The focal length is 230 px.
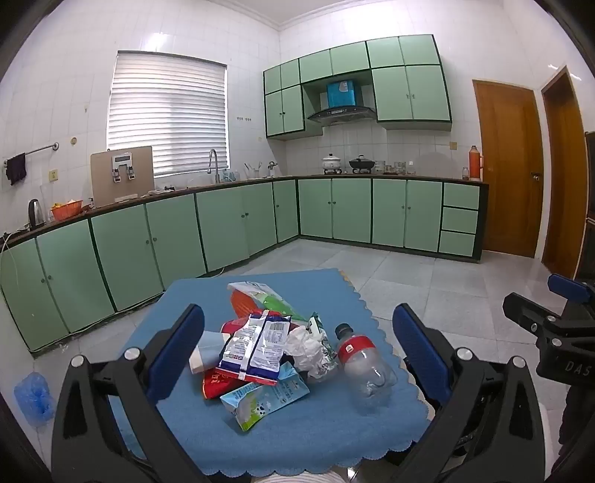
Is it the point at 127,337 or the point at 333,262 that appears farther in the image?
the point at 333,262

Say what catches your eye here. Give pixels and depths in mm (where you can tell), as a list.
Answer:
- white-and-blue snack wrapper [257, 347]: 311 mm
- pale blue milk carton [266, 399]: 261 mm
- empty plastic bottle [363, 366]: 280 mm
- crumpled tissue [307, 347]: 287 mm
- green-and-white bag [260, 295]: 408 mm
- blue scalloped cloth [193, 438]

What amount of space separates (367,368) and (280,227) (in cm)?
233.8

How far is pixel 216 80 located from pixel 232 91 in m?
0.284

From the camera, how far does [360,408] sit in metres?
0.252

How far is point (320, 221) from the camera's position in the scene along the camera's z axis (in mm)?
2673

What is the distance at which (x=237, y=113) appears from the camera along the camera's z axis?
245.0 centimetres

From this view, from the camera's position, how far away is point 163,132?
1745 millimetres

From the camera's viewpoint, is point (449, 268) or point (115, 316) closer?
point (115, 316)

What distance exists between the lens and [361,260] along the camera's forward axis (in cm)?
211.1

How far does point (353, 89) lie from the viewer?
220.1 cm

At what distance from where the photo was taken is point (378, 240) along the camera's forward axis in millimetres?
2317

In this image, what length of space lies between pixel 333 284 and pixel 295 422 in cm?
40.6

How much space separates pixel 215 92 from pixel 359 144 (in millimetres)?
1900

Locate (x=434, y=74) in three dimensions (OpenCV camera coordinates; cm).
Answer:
(135.2, -169.2, 150.2)

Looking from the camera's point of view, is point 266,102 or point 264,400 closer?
point 264,400

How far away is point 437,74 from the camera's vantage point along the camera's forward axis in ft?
4.868

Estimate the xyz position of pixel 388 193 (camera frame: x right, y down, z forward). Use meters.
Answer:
(0.879, -0.503, 2.121)
